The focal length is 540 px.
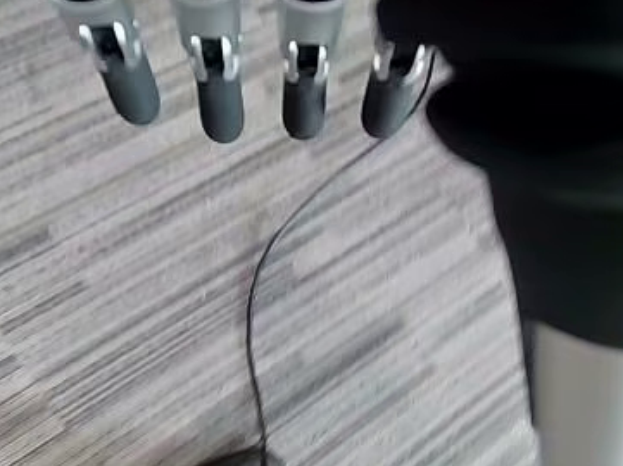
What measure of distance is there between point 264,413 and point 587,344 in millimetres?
511

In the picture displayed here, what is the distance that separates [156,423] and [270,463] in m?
0.136

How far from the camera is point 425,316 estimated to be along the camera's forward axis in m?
0.676

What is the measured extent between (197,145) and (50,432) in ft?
1.085

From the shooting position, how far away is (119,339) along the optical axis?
536mm

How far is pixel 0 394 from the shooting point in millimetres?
491

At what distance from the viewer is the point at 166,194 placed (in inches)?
22.27

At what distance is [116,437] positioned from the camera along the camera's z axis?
0.525m

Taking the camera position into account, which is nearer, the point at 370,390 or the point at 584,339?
the point at 584,339

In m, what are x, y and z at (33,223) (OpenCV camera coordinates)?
(-0.270, -0.009, 0.513)

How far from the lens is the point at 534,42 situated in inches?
3.68

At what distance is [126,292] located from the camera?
542 mm

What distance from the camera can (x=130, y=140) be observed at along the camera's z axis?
55.3 centimetres

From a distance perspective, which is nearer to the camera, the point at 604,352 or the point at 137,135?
the point at 604,352

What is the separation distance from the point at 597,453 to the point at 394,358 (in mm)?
527

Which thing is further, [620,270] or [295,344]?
[295,344]

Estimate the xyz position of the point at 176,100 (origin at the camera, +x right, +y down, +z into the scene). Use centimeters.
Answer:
(-14.0, -13.4, 57.4)

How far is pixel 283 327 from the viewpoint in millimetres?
605

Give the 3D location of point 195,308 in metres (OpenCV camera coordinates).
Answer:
(-0.125, 0.081, 0.569)

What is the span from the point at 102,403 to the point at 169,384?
71mm

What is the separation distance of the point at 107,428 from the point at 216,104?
1.529 ft
